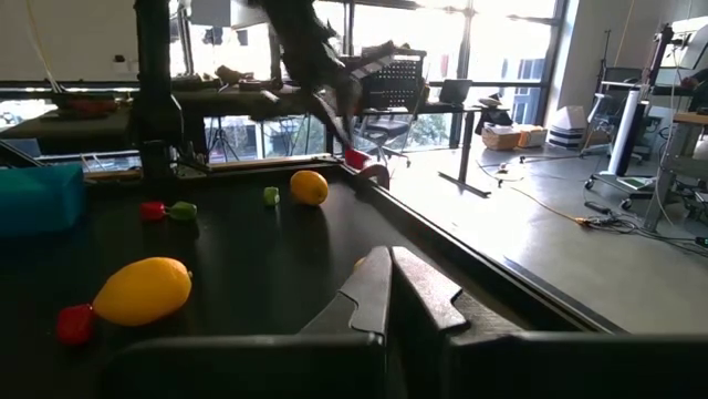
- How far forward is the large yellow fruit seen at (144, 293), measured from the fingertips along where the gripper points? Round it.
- around 7 in
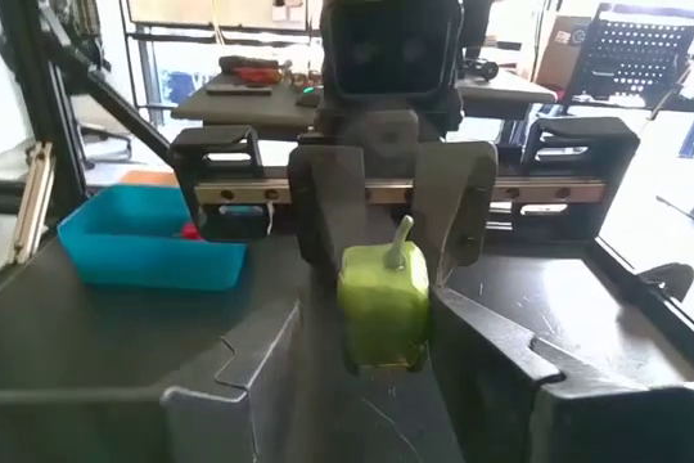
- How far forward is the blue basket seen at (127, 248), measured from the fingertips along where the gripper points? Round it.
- around 11 in
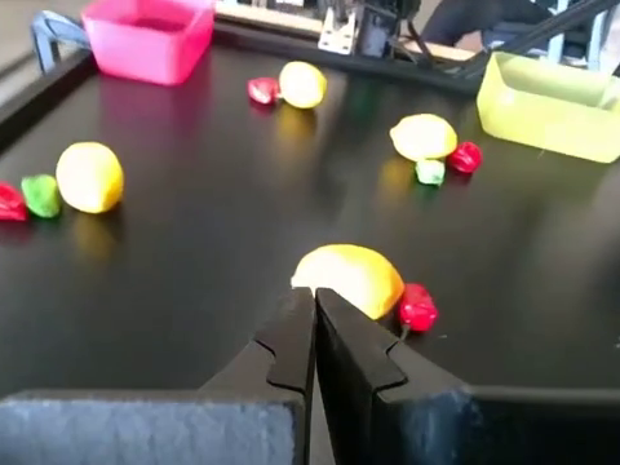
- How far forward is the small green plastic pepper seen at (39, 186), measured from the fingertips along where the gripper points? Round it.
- around 10 in
